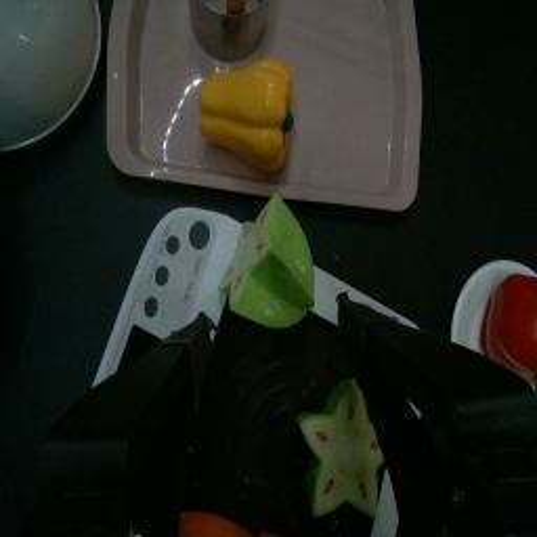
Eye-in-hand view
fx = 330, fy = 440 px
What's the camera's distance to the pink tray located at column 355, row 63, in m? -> 0.265 meters
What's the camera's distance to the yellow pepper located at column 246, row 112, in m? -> 0.203 meters
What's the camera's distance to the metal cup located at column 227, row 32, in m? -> 0.227 meters
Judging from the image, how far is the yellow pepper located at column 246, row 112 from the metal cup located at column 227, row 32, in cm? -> 5.8 centimeters
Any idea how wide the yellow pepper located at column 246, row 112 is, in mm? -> 58 millimeters
